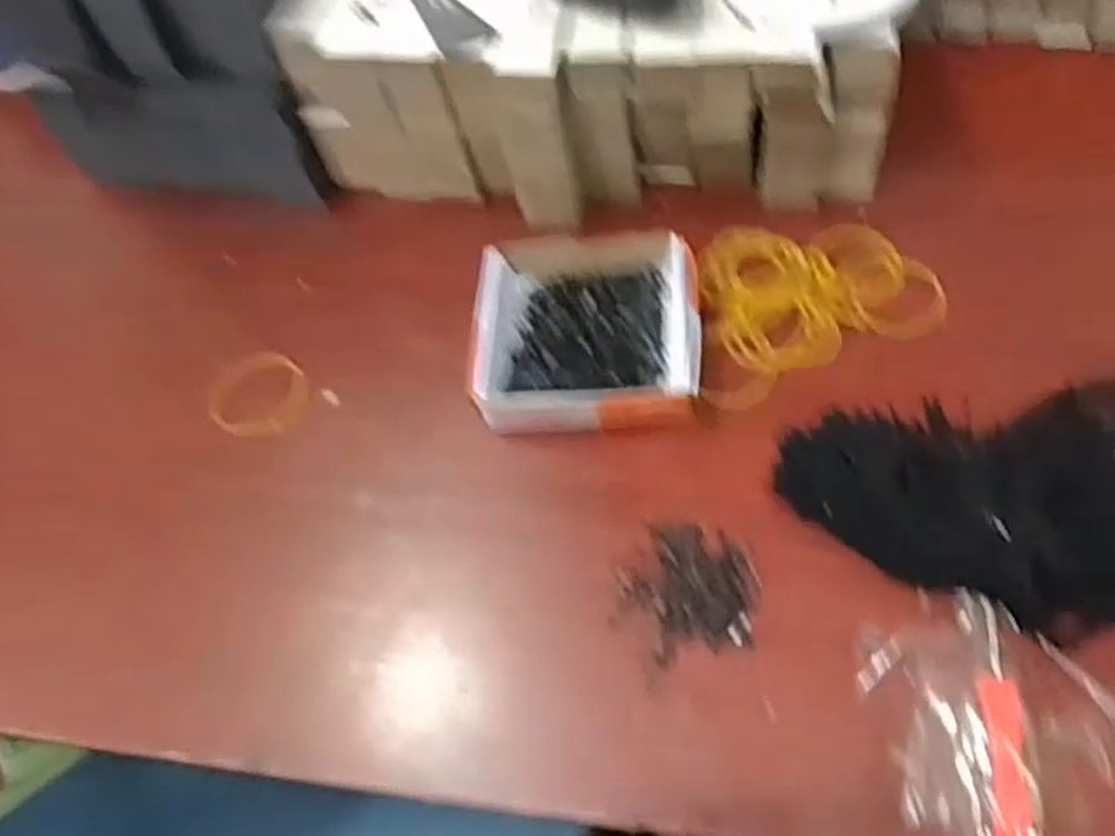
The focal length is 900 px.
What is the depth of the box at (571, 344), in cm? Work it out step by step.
Opposite edges: (473, 331), (702, 331)
True size ≈ 12.0 cm
Size in the image = 702 - 473 = 229 px
Distance from the camera = focal length * true size / size in the image = 900 * 12.0 / 229 = 47.2 cm
